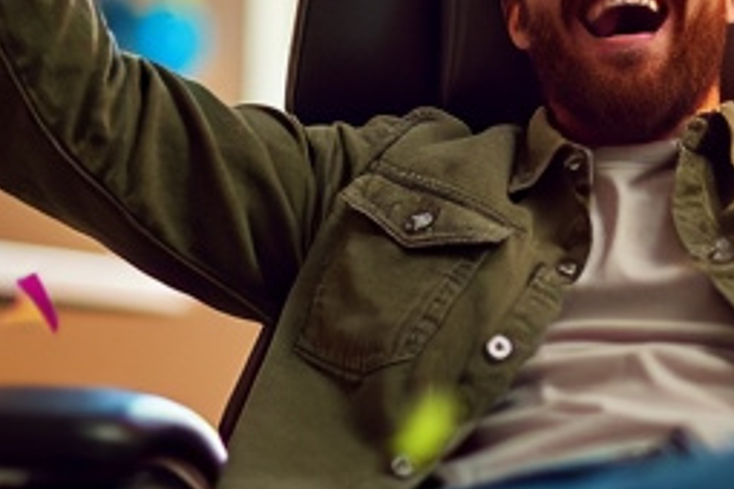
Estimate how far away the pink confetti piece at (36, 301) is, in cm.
226.6
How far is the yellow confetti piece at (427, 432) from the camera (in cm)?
135.8
